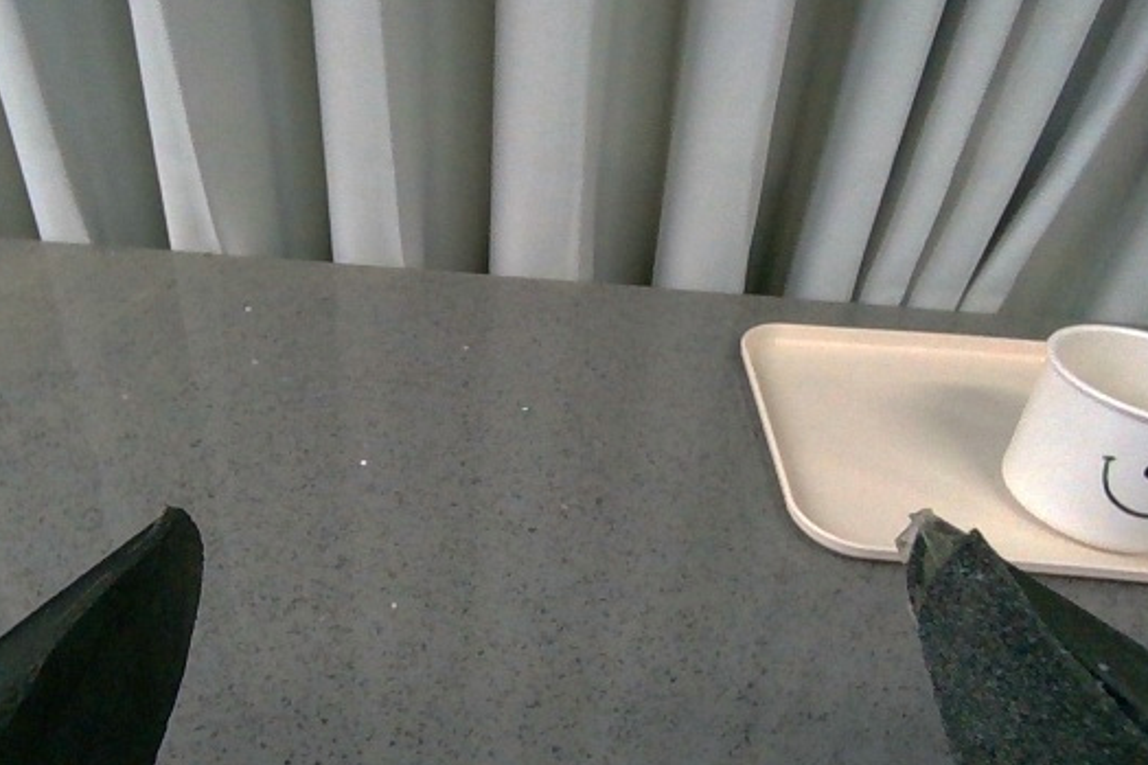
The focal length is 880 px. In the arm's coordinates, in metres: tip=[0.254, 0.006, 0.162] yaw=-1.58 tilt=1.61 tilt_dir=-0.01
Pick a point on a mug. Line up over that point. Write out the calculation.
Mug: pixel (1089, 450)
Spot straight below the gripper: below the picture
Gap right in the picture ≈ 0.291 m
Gap up in the picture ≈ 0.262 m
Picture right, in the arm's axes = (cos(yaw), sin(yaw)) = (cos(-1.58), sin(-1.58)) = (-0.009, -1.000)
Picture up, in the arm's axes = (-sin(yaw), cos(yaw)) = (1.000, -0.009)
Move = gap right × picture right + gap up × picture up = 0.291 × (-0.009, -1.000) + 0.262 × (1.000, -0.009) = (0.259, -0.293) m
Target = tip + move = (0.254, 0.006) + (0.259, -0.293) = (0.513, -0.287) m
Length of the move = √(0.259² + (-0.293)²) = 0.391 m
Lined up before moving (within 0.02 m)? 0.391 ≥ 0.02, so no
